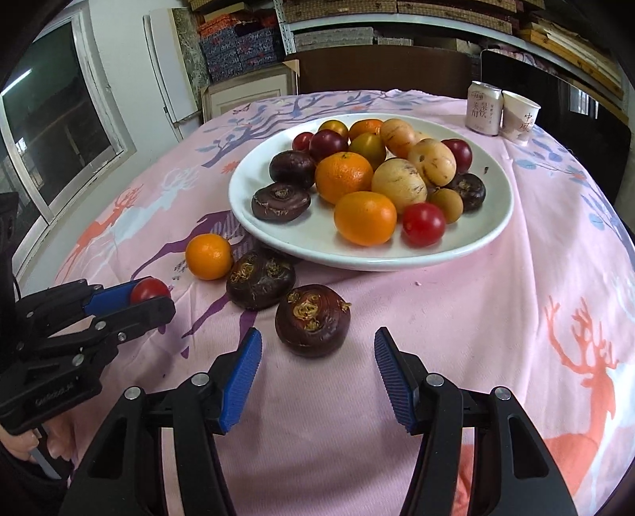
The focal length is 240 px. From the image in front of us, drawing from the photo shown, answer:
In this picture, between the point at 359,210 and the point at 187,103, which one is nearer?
the point at 359,210

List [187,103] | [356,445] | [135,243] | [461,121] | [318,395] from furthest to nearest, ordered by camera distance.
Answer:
[187,103]
[461,121]
[135,243]
[318,395]
[356,445]

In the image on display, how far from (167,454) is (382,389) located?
5.35 inches

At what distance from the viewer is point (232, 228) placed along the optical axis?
8.45 inches

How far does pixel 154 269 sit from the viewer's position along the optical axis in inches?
7.82

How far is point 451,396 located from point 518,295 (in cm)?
11.1

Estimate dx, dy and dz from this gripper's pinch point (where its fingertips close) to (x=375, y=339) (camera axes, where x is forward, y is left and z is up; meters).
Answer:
(-0.011, -0.027, 0.002)

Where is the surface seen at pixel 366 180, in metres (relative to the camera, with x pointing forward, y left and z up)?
(0.170, -0.035, 0.066)

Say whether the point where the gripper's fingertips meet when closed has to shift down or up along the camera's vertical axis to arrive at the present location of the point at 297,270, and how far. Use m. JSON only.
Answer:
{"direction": "up", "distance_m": 0.037}

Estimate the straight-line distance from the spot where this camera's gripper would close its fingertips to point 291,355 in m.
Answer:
0.02

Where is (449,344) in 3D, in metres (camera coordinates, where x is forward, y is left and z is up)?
(0.121, -0.074, -0.042)

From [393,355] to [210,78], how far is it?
180.3cm

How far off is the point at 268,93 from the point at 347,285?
4.239 ft

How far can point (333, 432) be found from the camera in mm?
103

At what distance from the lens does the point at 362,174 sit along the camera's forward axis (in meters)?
0.17

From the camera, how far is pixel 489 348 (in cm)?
11.0

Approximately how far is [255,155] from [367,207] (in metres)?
0.16

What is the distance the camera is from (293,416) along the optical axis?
0.362ft

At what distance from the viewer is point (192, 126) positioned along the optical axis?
3.929 feet

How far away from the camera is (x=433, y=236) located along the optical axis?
143 mm

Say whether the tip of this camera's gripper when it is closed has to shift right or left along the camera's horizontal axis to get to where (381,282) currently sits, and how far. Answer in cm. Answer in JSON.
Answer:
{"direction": "right", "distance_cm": 3.8}

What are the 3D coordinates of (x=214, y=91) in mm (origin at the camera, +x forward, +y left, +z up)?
(1061, 626, 1067)

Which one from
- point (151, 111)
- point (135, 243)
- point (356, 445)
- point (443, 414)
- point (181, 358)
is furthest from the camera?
point (151, 111)

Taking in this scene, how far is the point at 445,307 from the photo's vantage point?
0.447 feet

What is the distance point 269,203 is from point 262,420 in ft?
0.48

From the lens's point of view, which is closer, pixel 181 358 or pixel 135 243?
pixel 181 358

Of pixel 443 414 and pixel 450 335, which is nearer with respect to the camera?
pixel 443 414
